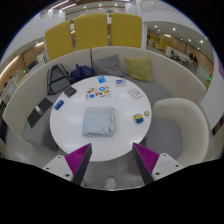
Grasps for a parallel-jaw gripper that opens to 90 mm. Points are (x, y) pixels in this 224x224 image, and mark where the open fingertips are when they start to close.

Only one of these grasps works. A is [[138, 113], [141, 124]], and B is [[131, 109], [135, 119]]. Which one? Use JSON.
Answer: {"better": "A", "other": "finger_hits_object"}

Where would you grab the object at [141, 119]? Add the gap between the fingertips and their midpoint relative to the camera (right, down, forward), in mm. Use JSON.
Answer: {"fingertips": [[133, 122], [144, 119]], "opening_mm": 84, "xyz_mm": [175, 60, 546]}

